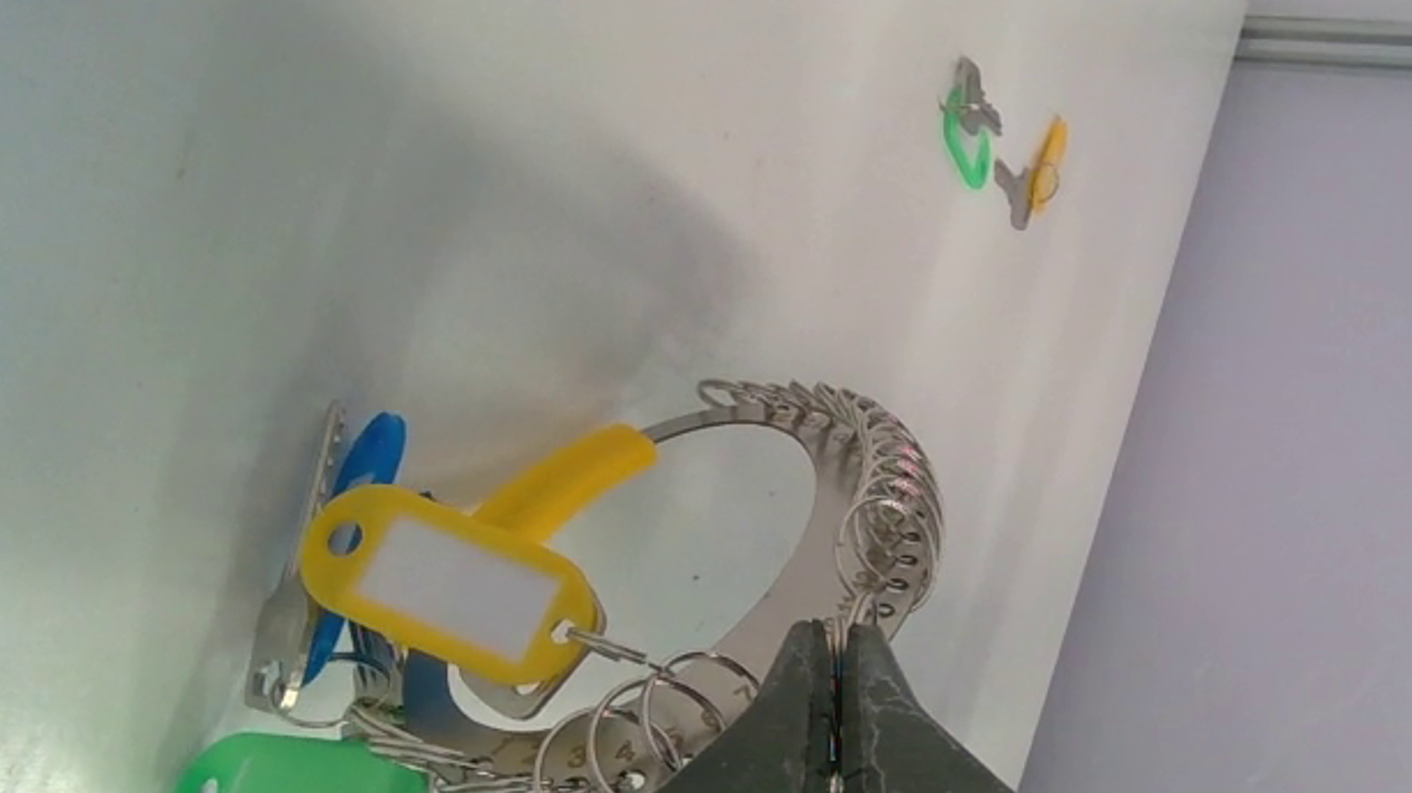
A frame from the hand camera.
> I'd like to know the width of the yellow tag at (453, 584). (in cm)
about 2.3 cm
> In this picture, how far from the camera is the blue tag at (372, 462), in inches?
about 7.0 in
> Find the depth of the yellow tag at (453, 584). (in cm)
about 16.6 cm
